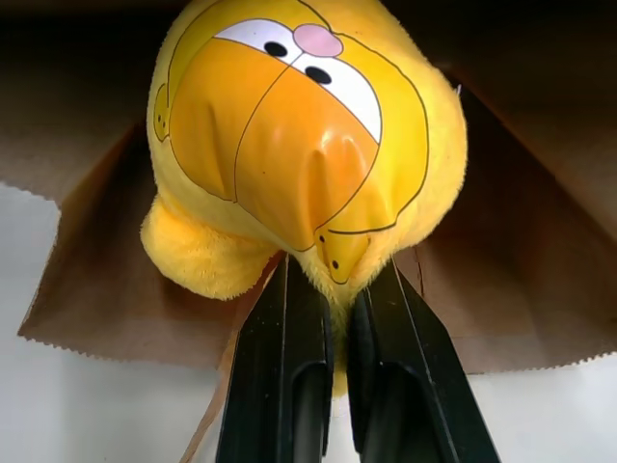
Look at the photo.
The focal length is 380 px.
The point at 360,183 appears at a camera distance of 7 cm.
The scene depth at the point at 285,21 is 8 cm.
From where the picture was taken, the point at 292,329 is about 6 cm away.
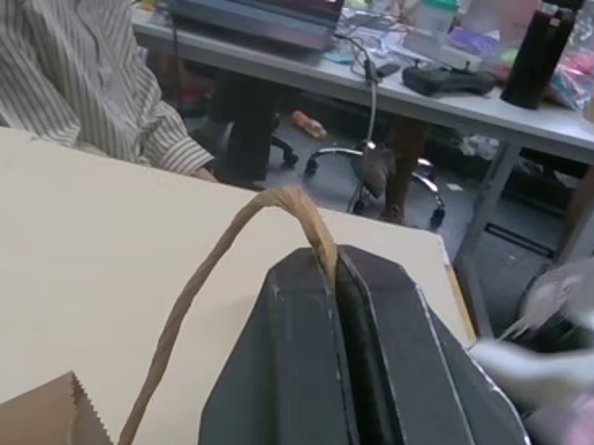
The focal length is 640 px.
The point at 284,62 appears at a camera distance of 112 cm.
The scene depth at the point at 258,311 is 8 cm.
From where the picture was taken, the point at 373,377 is about 7 cm away.
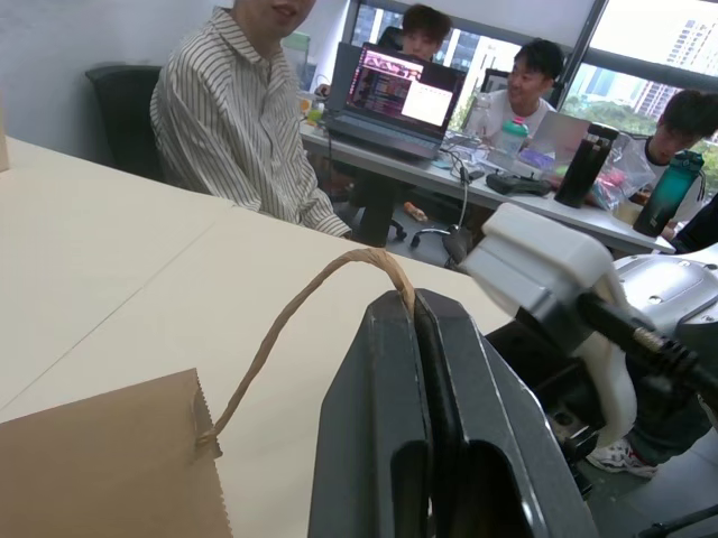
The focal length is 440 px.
The point at 463,368 appears at a camera distance of 7 cm.
The scene depth at the point at 185,83 is 78 cm.
From where the picture was taken, the point at 637,155 is about 121 cm away.
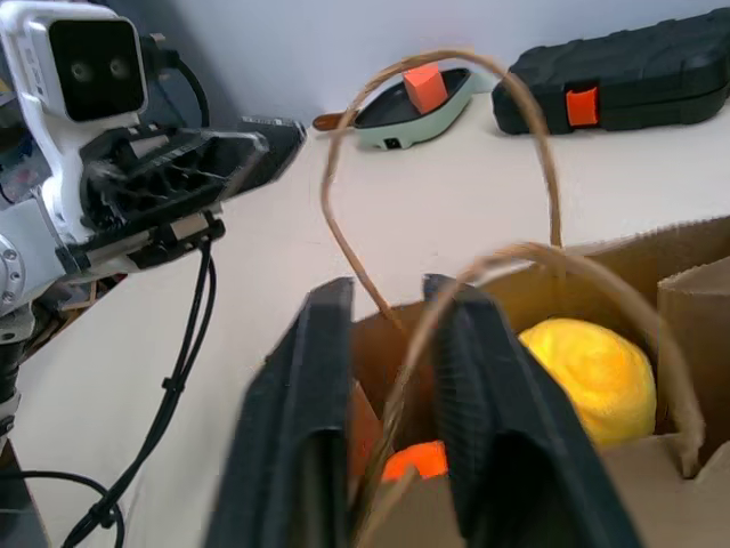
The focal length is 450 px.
The point at 341,380 appears at a camera distance of 6 cm.
The scene depth at the point at 653,399 is 19 cm.
From where the picture was taken, the point at 65,144 is about 19 cm away.
